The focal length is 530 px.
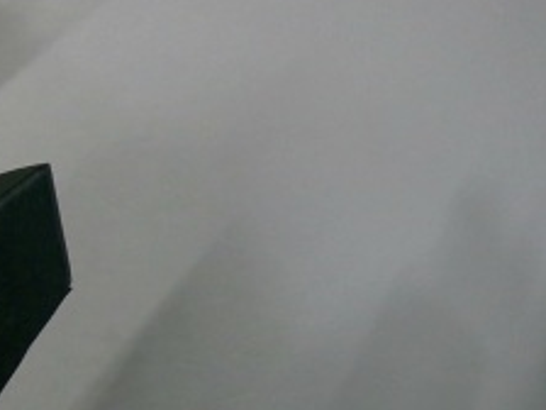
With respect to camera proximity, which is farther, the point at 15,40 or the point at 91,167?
the point at 15,40

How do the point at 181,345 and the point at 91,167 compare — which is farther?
the point at 91,167

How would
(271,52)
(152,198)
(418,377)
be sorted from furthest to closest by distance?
1. (271,52)
2. (152,198)
3. (418,377)

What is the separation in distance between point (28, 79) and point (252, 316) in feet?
0.339

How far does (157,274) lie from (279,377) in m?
0.038

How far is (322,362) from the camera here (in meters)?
0.116

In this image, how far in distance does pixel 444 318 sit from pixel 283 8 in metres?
0.109

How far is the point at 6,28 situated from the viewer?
0.175m

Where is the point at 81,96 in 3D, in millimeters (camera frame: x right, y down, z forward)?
(-57, -32, 158)

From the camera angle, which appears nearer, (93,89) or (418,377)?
(418,377)

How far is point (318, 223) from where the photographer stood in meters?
0.132

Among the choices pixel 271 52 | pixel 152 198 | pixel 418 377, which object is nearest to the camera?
pixel 418 377

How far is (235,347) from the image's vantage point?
0.390 feet

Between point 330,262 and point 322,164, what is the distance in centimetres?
2.8

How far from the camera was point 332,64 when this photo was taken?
0.516ft

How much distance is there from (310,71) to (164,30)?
0.050m

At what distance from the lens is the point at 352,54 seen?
15.9 cm

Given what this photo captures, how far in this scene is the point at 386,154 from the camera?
14.1cm

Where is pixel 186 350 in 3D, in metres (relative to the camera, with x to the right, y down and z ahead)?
(-0.019, 0.032, 0.119)

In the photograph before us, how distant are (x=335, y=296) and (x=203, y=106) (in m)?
0.068

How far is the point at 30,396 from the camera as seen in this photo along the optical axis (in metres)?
0.117

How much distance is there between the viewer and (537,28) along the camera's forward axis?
160 mm

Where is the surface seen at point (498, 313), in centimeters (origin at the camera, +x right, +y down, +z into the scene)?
(5.1, 2.4, 11.8)
